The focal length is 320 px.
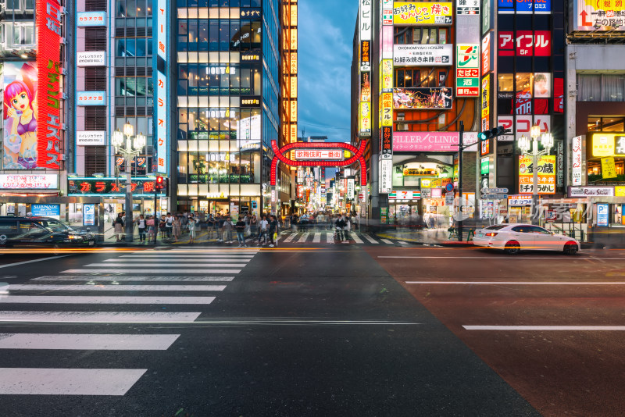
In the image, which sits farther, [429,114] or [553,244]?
[429,114]

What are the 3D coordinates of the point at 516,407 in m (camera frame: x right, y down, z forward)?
(2.13, 2.08, 3.35)

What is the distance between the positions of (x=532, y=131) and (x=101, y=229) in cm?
2836

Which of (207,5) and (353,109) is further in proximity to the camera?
(353,109)

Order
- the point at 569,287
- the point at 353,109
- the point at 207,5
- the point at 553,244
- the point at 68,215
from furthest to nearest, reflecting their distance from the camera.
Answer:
the point at 353,109 → the point at 207,5 → the point at 68,215 → the point at 553,244 → the point at 569,287

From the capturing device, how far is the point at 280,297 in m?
7.48

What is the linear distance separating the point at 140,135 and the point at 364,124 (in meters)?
23.6

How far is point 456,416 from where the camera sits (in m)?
3.19

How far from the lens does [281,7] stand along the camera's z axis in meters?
55.2

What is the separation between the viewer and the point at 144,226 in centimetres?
1964

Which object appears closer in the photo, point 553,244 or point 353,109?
point 553,244

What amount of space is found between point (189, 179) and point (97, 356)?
34.9 m

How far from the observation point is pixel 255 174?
123 ft

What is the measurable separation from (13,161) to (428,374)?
4285 centimetres

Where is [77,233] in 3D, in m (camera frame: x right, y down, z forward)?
(-11.78, 1.23, 16.06)

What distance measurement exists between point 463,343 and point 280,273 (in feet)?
20.3

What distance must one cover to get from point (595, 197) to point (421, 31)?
2333cm

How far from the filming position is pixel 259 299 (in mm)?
7262

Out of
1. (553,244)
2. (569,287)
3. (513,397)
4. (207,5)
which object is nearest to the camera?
(513,397)

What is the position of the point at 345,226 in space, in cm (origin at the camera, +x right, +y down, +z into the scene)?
(232, 123, 2241)

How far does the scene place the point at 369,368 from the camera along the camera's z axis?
13.6ft

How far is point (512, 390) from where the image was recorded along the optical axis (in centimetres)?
367

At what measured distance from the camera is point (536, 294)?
775 cm
